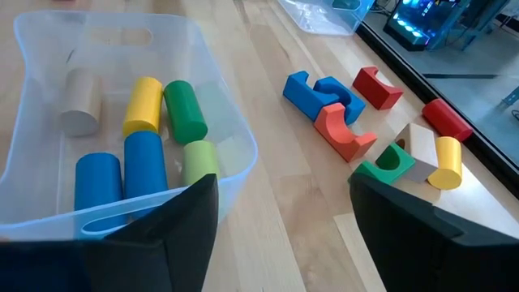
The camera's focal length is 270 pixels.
(1) Is the green block at (395, 161) still farther away than 80 mm along the line the tool tip is pointing?
A: Yes B: No
Solution: A
(2) lateral offset of the yellow cylinder at (446, 178) from the gripper fingers?
A: 185 mm to the left B: 185 mm to the right
Solution: B
(3) How far must I translate sideways so my jaws align with the green block at (395, 161)?
A: 126 mm to the right B: 126 mm to the left
Solution: A
(4) How much approach distance remains between the fingertips and the yellow cylinder at (446, 178)?
A: 108 mm B: 153 mm C: 76 mm
Solution: B
